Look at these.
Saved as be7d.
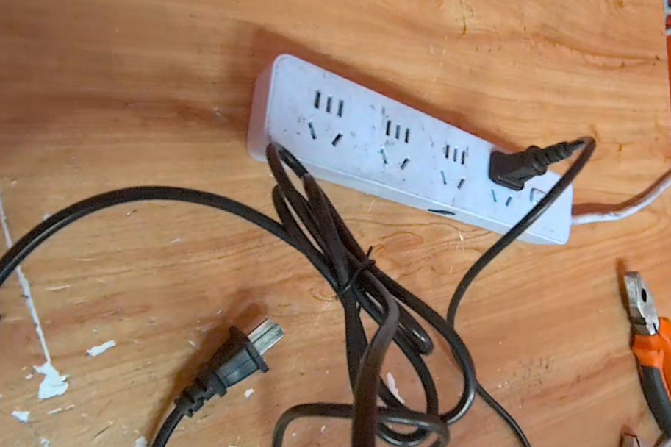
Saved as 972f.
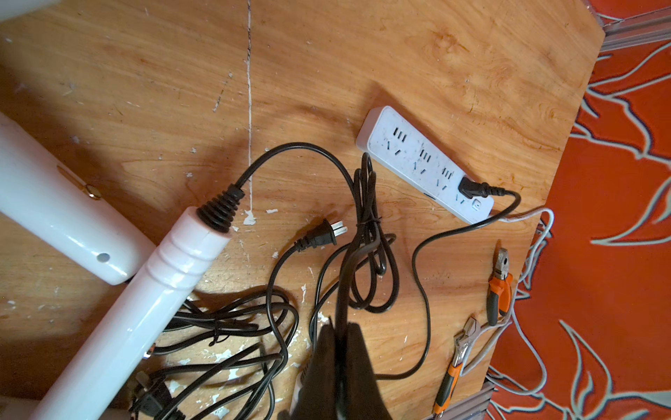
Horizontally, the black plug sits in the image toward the right.
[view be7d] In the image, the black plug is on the right.
